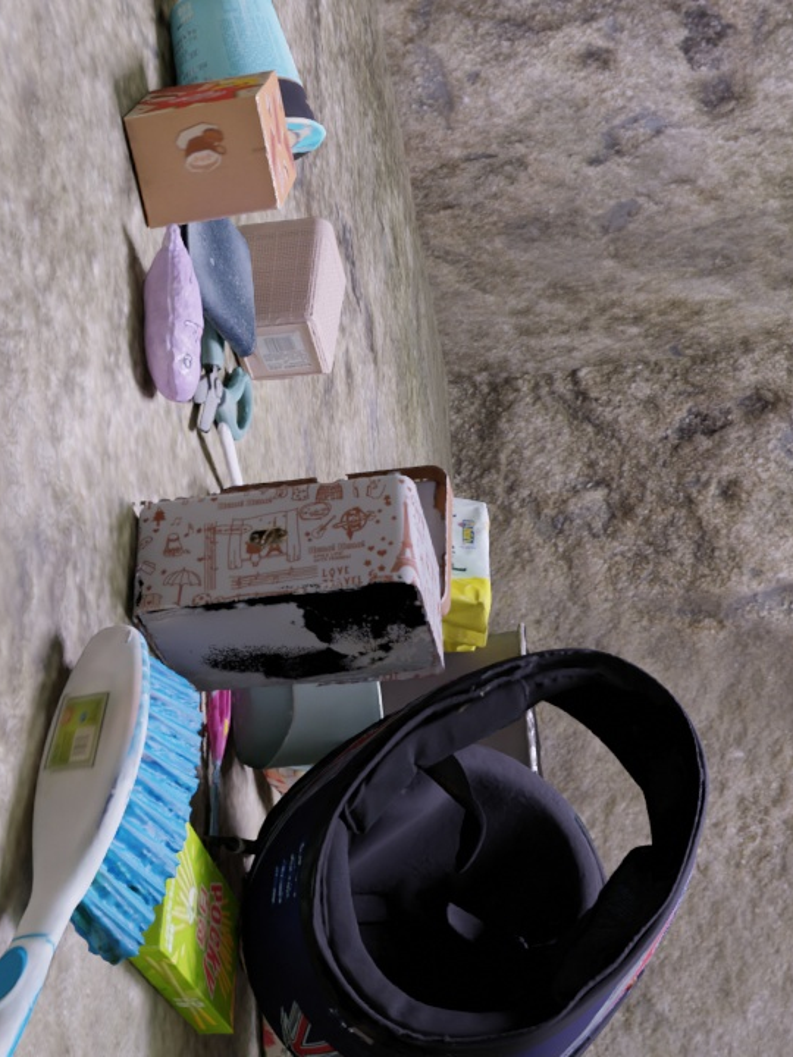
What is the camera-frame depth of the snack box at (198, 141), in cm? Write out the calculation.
Opposite edges: (132, 165), (292, 137)
Physical span across the view ≈ 11.2 cm
Span in pixels = √((292 − 132)² + (165 − 137)²) = 162 px
Focal length ≈ 1350 px
Distance from the camera = focal length × physical span / span in pixels = 1350 × 11.2 / 162 = 93.3 cm
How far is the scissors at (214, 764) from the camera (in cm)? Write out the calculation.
Opposite edges: (216, 690), (216, 842)
Physical span across the view ≈ 10.5 cm
Span in pixels = 842 − 690 = 152 px
Distance from the camera = focal length × physical span / span in pixels = 1350 × 10.5 / 152 = 93.3 cm
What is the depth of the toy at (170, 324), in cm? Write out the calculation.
Opposite edges: (174, 224), (174, 401)
Physical span across the view ≈ 11.6 cm
Span in pixels = 401 − 224 = 177 px
Distance from the camera = focal length × physical span / span in pixels = 1350 × 11.6 / 177 = 88.5 cm
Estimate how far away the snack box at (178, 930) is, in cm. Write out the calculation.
Opposite edges: (192, 828), (179, 1014)
Physical span across the view ≈ 11.0 cm
Span in pixels = √((192 − 179)² + (1014 − 828)²) = 186 px
Distance from the camera = focal length × physical span / span in pixels = 1350 × 11.0 / 186 = 79.8 cm
